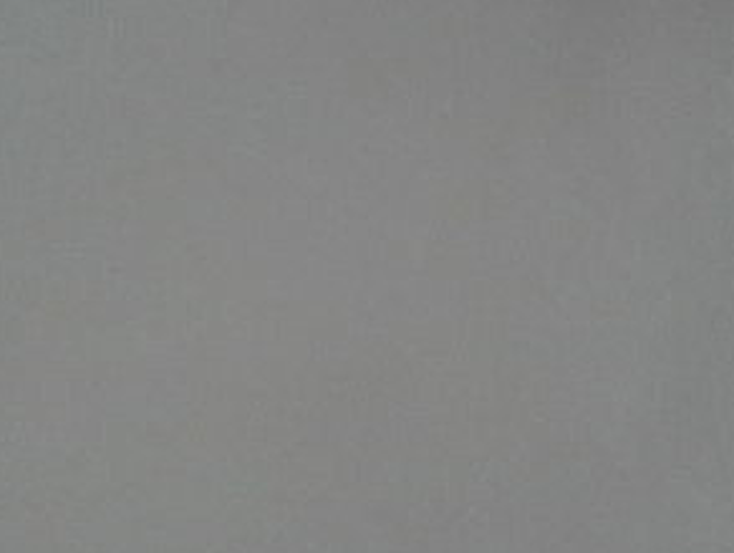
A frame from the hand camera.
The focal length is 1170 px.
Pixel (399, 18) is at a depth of 357 mm.
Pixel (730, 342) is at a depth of 334 mm.
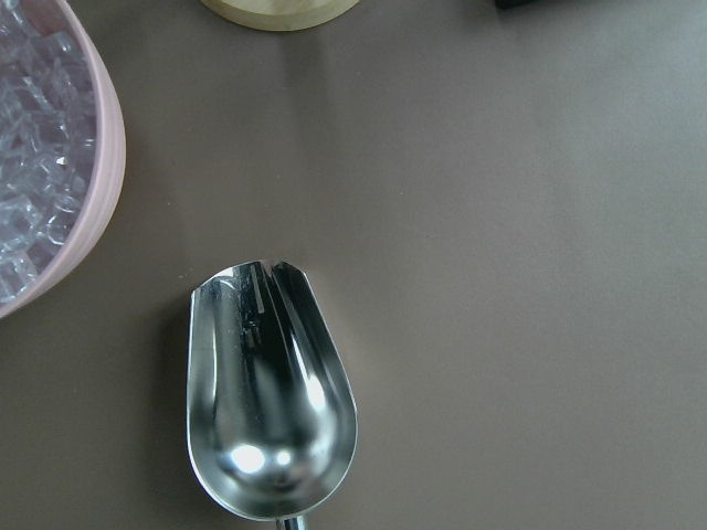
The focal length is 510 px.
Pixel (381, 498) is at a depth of 331 mm.
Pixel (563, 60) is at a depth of 328 mm.
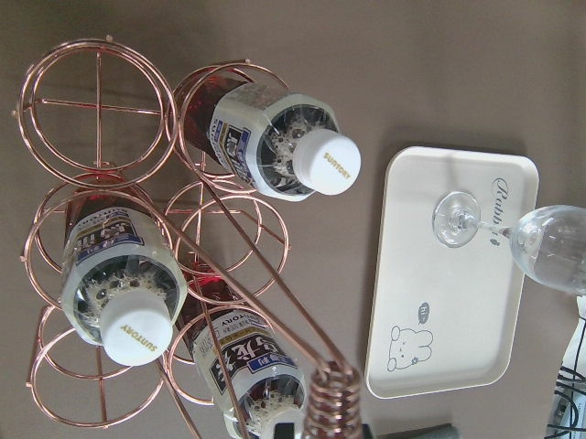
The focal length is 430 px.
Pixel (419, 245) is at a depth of 513 mm.
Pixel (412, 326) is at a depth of 530 mm.
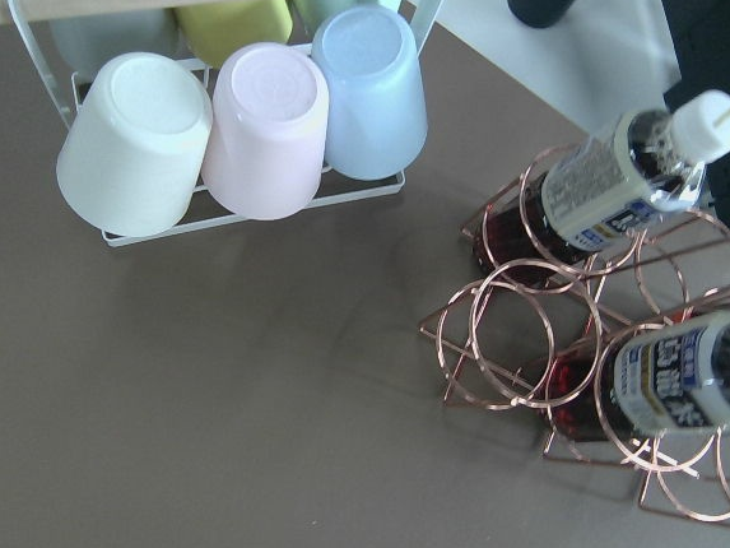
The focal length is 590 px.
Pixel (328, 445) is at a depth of 423 mm.
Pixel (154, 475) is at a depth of 395 mm.
